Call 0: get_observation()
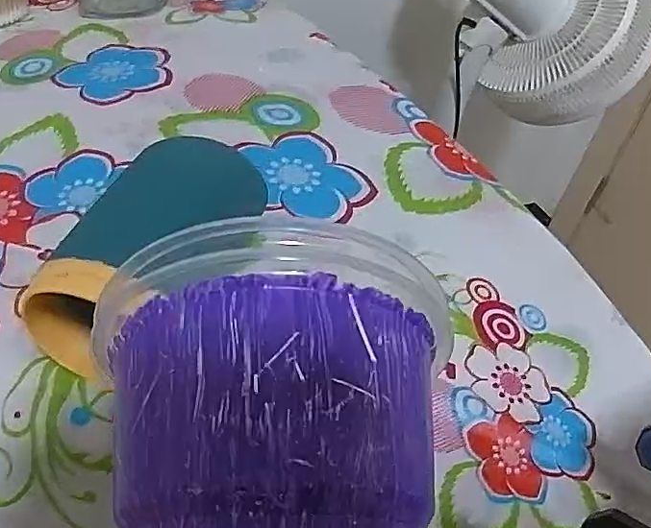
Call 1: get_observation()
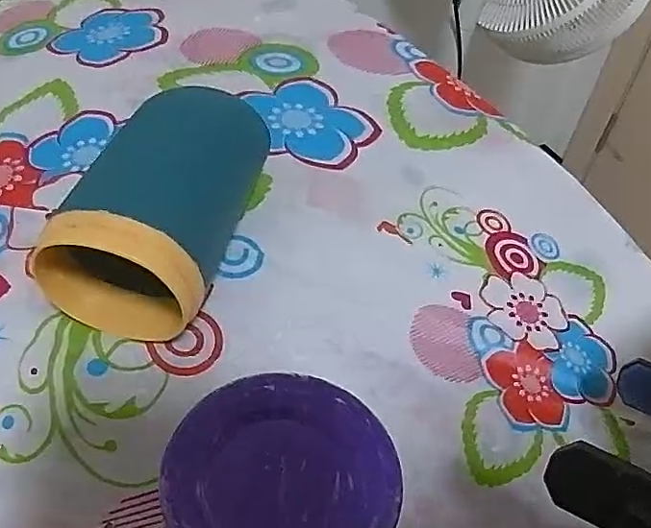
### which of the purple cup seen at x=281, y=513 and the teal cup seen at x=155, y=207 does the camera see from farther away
The teal cup is further.

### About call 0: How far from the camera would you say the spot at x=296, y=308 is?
Estimated at 9.3cm.

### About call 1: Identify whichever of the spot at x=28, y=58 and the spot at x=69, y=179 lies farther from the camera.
The farther one is the spot at x=28, y=58.

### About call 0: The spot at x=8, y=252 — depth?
Close to 26.5cm.

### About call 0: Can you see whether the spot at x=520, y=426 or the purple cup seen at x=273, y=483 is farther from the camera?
The spot at x=520, y=426 is more distant.

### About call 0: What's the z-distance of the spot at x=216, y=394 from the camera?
Around 8.7cm.

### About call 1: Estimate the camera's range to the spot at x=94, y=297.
Looks like 23.2cm.

